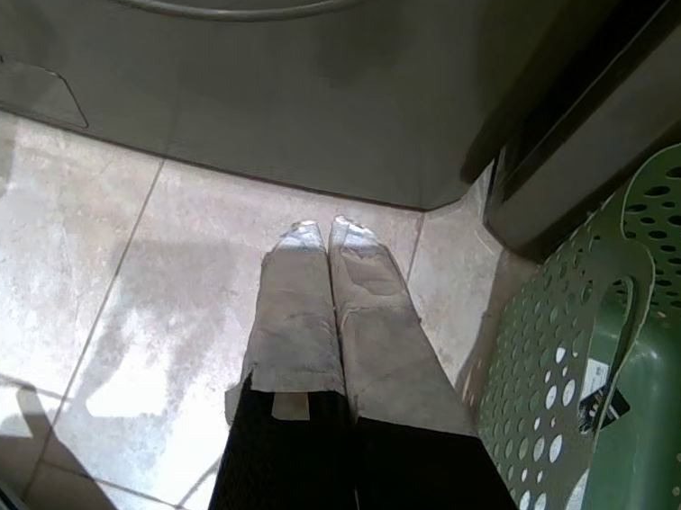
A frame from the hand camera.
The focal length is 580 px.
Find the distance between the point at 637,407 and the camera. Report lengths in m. 0.695 meters
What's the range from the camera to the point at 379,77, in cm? 49.9 centimeters
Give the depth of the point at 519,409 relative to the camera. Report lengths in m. 0.502 meters
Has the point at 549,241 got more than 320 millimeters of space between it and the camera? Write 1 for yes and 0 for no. 1
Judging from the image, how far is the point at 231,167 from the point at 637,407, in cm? 54.4 centimeters
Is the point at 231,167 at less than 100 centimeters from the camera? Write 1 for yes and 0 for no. 1
